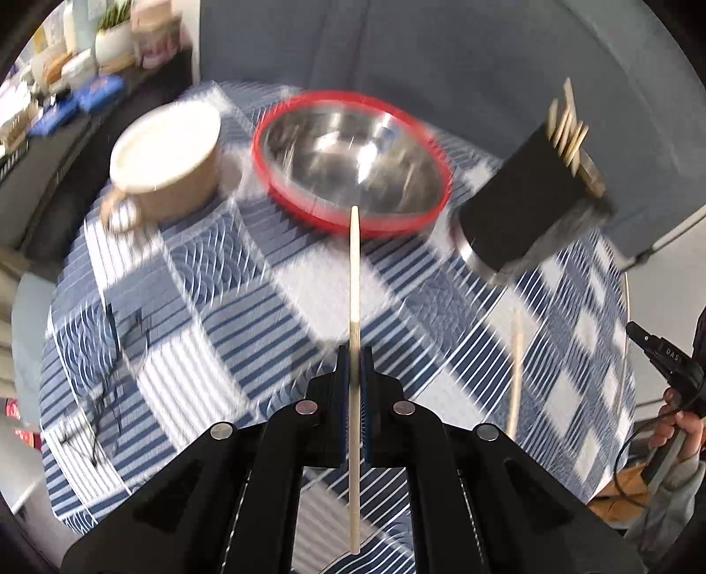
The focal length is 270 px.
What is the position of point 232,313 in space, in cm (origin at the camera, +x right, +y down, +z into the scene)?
(-9.3, 2.0, 19.7)

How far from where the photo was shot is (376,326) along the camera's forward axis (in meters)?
0.229

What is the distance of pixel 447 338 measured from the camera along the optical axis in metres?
0.245

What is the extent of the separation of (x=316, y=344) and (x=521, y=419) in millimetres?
244

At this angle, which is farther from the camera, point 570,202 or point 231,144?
point 231,144

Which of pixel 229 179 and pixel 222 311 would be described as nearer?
pixel 222 311

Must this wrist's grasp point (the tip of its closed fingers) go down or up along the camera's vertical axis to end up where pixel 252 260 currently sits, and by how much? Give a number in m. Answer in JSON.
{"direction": "up", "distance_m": 0.058}

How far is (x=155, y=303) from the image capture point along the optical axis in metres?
0.180

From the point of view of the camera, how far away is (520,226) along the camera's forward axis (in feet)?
0.706

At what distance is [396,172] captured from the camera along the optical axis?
27.0cm

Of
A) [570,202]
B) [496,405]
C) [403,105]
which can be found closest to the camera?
[570,202]

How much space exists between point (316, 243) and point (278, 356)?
10.5 centimetres

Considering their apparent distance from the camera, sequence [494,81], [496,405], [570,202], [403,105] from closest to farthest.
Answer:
1. [570,202]
2. [496,405]
3. [494,81]
4. [403,105]

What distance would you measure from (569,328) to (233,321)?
444 mm

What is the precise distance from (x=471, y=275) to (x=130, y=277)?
34.1cm

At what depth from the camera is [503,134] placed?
33.7 cm

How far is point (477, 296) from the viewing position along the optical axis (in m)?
0.274

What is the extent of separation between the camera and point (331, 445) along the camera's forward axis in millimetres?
62

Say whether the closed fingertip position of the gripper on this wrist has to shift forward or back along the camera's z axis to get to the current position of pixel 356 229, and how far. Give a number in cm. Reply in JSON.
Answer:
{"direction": "forward", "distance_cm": 2.0}

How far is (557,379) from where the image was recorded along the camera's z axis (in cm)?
27.1

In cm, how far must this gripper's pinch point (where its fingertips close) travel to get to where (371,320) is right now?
10.1

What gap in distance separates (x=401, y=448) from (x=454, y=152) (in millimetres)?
420

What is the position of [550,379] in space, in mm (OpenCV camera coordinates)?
(256, 118, 267)

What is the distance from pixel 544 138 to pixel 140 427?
0.413 metres

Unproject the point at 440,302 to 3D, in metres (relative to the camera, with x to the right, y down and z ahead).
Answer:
(0.086, 0.014, 0.257)

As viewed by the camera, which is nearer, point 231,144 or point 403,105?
point 231,144

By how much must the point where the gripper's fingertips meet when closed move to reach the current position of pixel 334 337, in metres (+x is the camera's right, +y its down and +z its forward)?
(-0.014, 0.005, 0.084)
